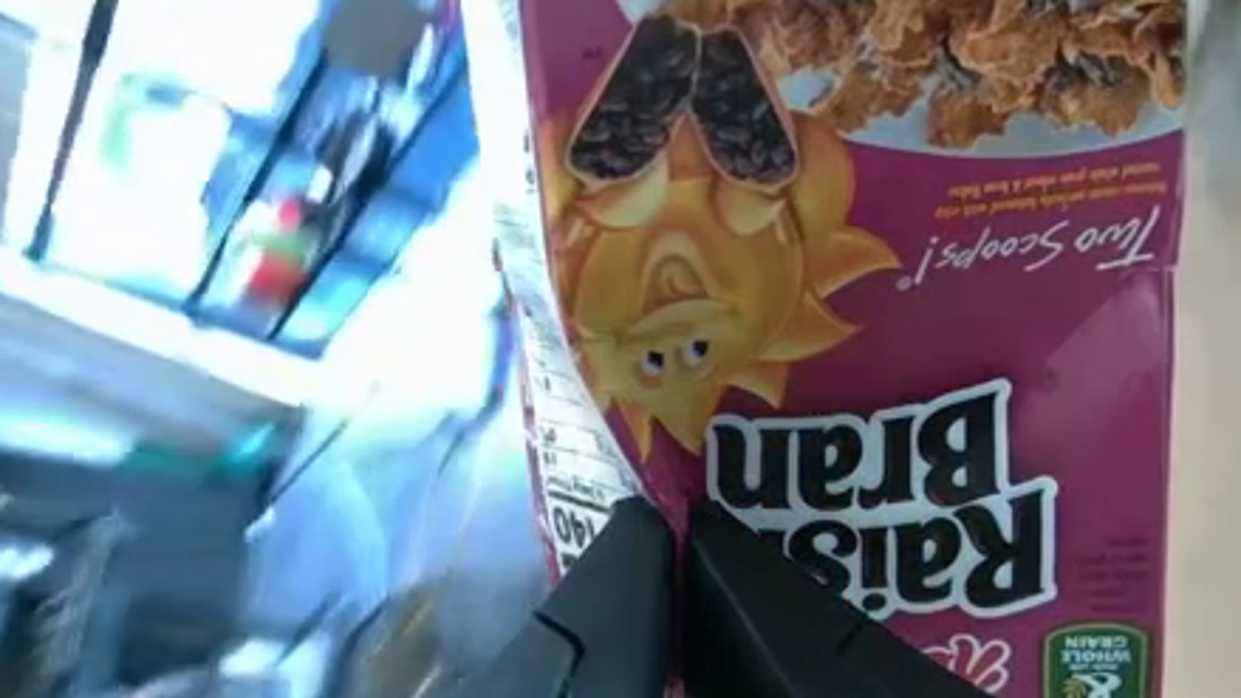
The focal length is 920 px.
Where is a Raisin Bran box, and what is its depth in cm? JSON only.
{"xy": [843, 60], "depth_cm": 10.0}
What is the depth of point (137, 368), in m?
3.813
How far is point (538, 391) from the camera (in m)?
0.112
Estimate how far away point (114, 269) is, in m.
3.731
